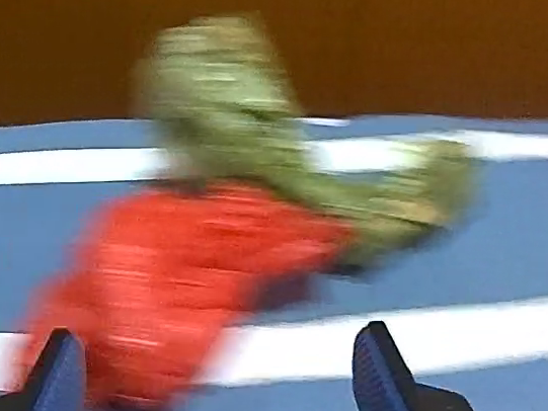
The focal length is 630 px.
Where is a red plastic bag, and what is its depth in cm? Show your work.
Location: (168, 266)
Edge pixels: (99, 214), (215, 346)
Size in pixels = √((215 - 99)² + (346 - 214)²) = 176 px
Real size ≈ 6.0 cm
Distance = focal length × real size / size in pixels = 630 × 6.0 / 176 = 21.5 cm
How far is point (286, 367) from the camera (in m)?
0.228
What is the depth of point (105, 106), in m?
1.085
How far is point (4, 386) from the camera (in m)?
0.216
